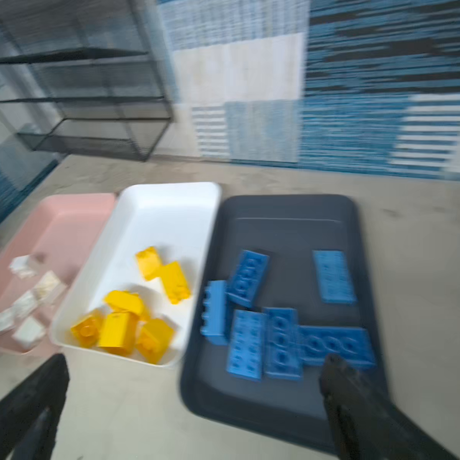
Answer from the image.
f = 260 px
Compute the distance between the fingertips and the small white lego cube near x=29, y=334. 0.368 metres.
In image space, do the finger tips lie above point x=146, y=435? Yes.
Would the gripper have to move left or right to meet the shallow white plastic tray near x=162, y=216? Left.
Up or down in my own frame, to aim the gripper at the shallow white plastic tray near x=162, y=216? Down.
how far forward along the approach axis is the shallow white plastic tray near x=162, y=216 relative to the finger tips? 0.364 metres.
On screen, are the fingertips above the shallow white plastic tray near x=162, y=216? No.
